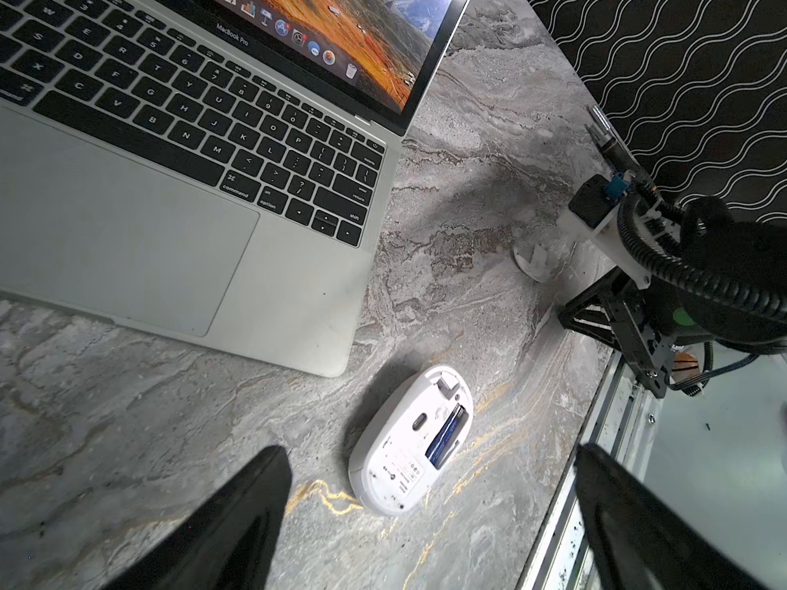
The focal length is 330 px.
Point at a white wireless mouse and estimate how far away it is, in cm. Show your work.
Location: (411, 439)
Opposite edges: (377, 413), (446, 465)
Apparent span = √((446 − 377)² + (465 − 413)²) = 86 px
Actual span ≈ 5.9 cm
Depth = focal length × actual span / apparent span = 330 × 5.9 / 86 = 22.6 cm
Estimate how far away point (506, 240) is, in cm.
35.8
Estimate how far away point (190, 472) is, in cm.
17.8
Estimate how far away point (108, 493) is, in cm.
16.1
